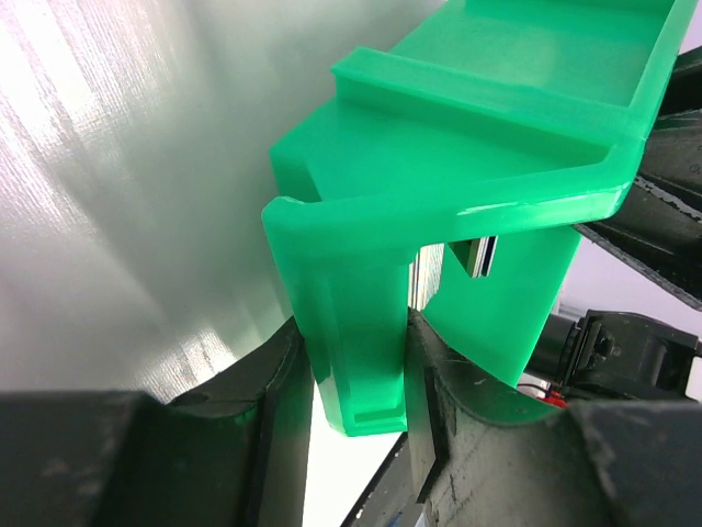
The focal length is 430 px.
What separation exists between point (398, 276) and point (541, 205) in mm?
34

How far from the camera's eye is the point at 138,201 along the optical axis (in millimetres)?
106

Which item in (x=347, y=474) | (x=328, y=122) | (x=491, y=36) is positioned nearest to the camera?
(x=328, y=122)

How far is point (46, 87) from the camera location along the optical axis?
0.278ft

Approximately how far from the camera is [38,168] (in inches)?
3.44

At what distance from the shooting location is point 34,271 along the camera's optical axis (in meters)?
0.09

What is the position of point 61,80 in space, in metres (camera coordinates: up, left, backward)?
(0.037, 0.060, -0.087)

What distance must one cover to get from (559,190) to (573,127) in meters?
0.02

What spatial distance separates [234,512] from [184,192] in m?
0.08

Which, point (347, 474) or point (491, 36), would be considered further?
point (347, 474)

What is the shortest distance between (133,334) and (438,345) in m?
0.08

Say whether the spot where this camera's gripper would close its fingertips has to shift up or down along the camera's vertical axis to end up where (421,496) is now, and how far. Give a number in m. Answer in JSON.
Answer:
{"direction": "down", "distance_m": 0.034}

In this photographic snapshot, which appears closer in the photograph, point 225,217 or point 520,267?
point 225,217

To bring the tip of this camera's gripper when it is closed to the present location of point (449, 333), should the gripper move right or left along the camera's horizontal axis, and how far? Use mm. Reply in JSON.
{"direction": "right", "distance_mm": 38}

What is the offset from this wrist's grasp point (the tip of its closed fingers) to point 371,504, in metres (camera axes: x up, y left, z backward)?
(-0.143, -0.009, -0.138)

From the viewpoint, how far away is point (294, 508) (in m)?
0.10

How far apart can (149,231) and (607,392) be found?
0.36 m

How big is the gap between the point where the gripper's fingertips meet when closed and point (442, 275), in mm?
57

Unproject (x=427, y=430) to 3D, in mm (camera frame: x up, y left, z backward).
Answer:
(-35, -15, -89)

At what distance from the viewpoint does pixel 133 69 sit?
9.7cm

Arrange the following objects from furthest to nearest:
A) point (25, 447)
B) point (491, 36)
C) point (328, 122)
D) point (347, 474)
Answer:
point (347, 474)
point (491, 36)
point (328, 122)
point (25, 447)

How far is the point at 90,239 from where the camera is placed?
0.326ft

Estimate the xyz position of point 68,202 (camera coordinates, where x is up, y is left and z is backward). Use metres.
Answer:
(0.014, 0.063, -0.093)

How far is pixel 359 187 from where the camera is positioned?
0.10 metres

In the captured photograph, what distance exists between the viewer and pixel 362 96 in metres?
0.12

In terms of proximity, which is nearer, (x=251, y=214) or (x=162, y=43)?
(x=162, y=43)

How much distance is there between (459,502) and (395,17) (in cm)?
17.1
